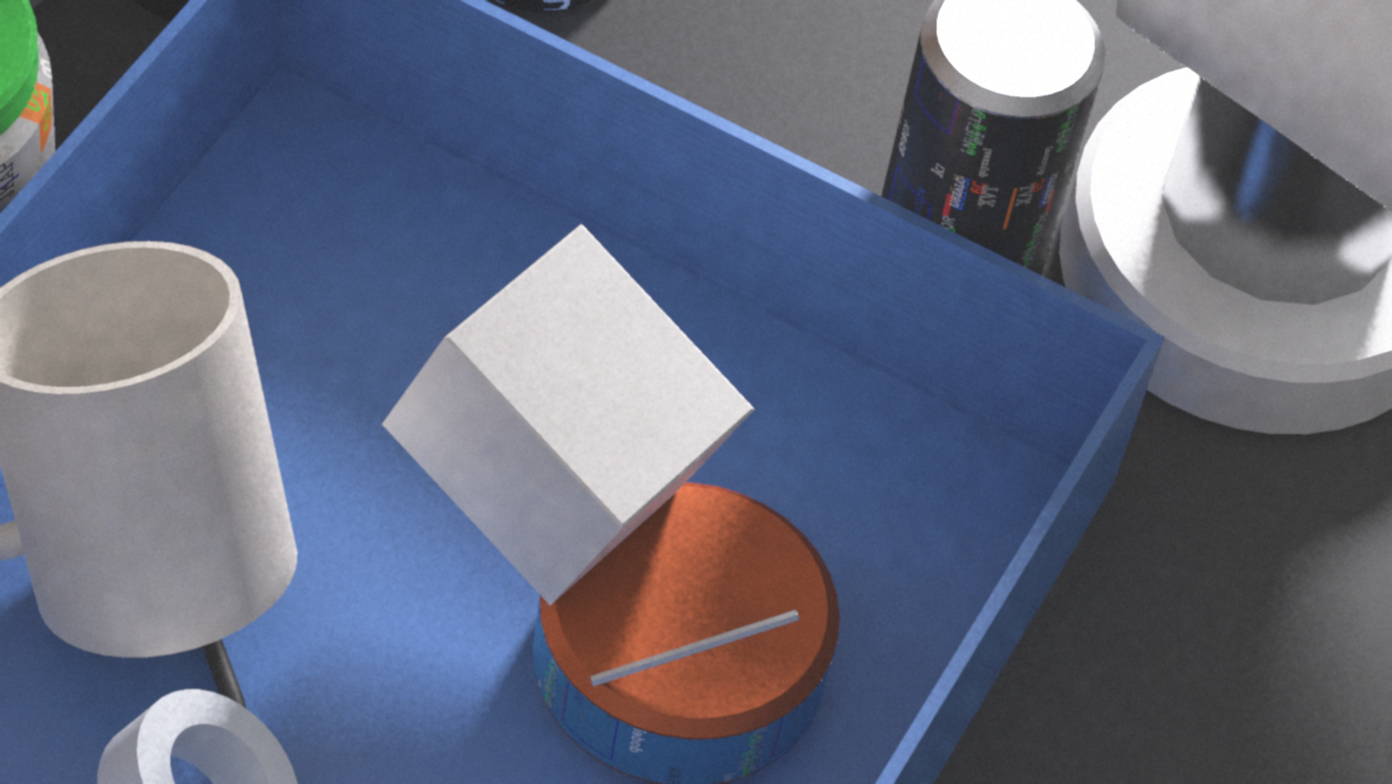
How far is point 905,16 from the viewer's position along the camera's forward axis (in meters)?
1.239

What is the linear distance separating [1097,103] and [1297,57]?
0.604 feet

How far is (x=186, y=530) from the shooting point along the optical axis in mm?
1004

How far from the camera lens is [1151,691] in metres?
1.095

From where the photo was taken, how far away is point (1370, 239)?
112.3 centimetres

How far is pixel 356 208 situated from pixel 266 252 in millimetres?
33

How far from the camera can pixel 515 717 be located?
1.063 m

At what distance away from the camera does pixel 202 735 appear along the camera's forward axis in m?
1.012

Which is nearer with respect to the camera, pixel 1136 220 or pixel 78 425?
pixel 78 425

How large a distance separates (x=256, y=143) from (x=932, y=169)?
0.748 ft

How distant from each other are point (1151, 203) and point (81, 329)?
1.100ft

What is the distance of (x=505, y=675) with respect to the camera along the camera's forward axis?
1.071 m

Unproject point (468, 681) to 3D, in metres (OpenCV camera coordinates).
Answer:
(-0.065, 0.082, 1.069)

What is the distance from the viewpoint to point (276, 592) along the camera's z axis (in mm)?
1037

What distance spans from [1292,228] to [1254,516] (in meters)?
0.090

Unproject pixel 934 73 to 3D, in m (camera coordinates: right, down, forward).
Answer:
(0.067, -0.090, 1.053)

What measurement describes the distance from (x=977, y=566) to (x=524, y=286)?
184 millimetres

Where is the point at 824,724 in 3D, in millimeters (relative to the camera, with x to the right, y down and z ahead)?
(37, 95, 1073)

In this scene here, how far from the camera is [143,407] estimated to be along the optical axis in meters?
0.980

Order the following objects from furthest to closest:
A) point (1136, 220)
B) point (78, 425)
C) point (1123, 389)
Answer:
point (1136, 220), point (1123, 389), point (78, 425)

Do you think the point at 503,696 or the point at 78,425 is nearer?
the point at 78,425

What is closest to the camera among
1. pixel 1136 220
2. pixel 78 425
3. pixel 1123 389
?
pixel 78 425

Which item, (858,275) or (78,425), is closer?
(78,425)
